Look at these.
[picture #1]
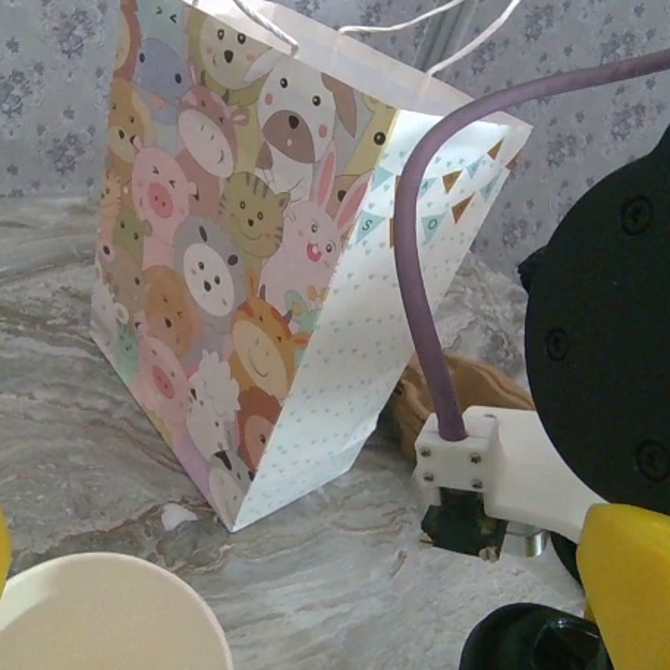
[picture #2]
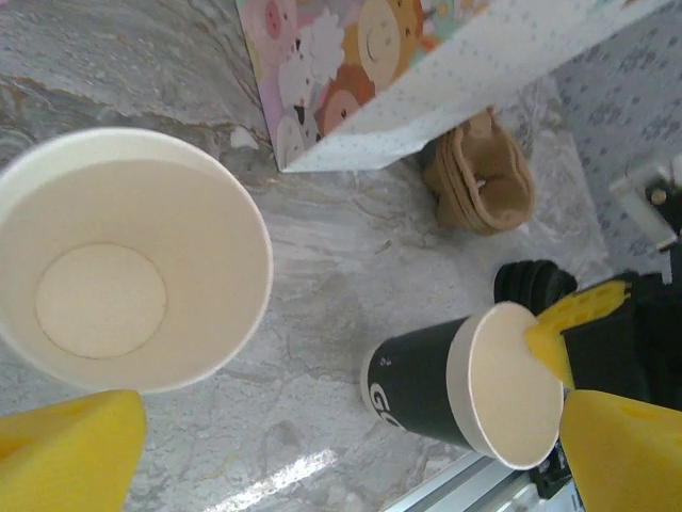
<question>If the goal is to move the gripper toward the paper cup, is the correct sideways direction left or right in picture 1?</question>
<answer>Left.</answer>
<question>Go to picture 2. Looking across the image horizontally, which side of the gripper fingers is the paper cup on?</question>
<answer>Right.</answer>
